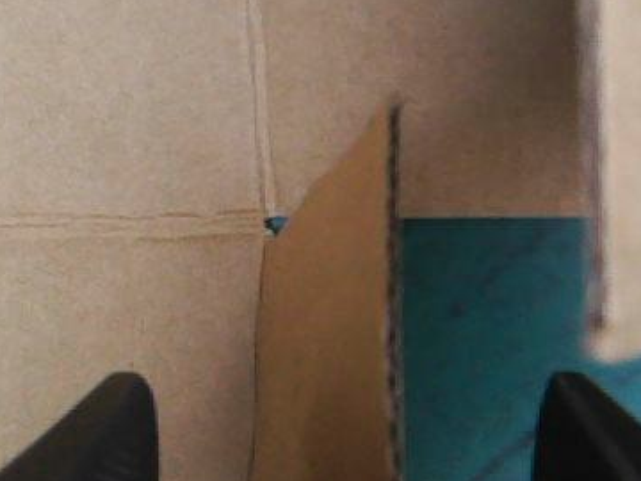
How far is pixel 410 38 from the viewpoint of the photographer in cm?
15.7

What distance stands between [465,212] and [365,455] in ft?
0.251

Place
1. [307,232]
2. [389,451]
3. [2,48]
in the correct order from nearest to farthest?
1. [389,451]
2. [307,232]
3. [2,48]

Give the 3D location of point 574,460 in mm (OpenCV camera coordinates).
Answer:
(30, 26, 104)

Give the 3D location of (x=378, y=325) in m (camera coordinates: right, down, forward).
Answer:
(0.006, 0.008, 0.088)

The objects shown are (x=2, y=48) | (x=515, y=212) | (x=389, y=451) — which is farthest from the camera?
(x=2, y=48)

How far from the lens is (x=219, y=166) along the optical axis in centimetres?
16.9

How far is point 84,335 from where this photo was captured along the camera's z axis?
0.178 m

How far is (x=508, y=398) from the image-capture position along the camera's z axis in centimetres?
16.5

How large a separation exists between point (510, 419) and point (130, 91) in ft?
0.314

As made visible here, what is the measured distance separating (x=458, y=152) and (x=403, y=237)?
0.020 metres

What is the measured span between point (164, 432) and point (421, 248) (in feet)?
0.202

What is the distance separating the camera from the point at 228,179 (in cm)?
16.8

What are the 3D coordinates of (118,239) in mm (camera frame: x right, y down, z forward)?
(-40, 0, 175)

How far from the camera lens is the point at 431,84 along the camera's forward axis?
0.157 meters

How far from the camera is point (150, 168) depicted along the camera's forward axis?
0.172 meters

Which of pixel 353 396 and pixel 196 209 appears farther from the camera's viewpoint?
pixel 196 209

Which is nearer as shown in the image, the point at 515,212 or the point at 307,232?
the point at 307,232

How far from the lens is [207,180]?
0.170 m

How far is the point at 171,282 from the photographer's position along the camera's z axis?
173 mm

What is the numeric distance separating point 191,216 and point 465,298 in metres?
0.055

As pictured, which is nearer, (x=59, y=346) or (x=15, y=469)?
(x=15, y=469)

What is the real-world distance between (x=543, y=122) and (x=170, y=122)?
0.071 m
